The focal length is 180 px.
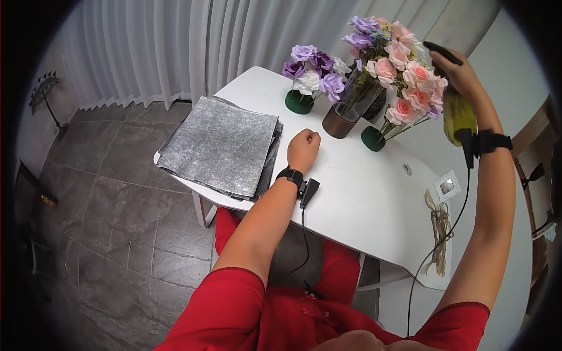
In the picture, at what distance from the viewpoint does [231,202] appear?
392mm

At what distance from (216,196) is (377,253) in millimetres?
452

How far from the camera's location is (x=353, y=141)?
60.9 centimetres

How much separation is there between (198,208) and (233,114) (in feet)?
1.716

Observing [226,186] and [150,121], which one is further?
[150,121]

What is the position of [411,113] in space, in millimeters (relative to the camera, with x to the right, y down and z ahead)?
(320, -178, 367)

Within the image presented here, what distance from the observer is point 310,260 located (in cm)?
114.6

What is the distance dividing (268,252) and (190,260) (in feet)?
2.915

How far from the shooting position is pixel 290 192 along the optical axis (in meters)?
0.381

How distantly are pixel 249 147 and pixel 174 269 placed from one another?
37.06 inches

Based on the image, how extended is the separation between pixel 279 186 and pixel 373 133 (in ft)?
1.459

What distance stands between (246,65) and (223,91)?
2.534ft

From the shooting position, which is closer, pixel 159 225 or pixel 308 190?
pixel 308 190

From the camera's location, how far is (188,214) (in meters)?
1.005

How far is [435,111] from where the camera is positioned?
1.281 feet

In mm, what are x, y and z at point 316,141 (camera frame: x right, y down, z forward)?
(67, -101, 441)

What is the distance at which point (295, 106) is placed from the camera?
569 millimetres

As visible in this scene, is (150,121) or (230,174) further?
(150,121)

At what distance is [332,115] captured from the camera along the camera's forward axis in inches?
21.35

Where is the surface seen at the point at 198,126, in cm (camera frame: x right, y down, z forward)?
(-25.1, -15.1, 43.5)

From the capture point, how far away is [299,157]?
0.427 metres

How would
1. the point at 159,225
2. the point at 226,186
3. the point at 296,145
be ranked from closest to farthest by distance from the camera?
the point at 226,186 → the point at 296,145 → the point at 159,225

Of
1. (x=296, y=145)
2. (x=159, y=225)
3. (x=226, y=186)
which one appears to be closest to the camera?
(x=226, y=186)
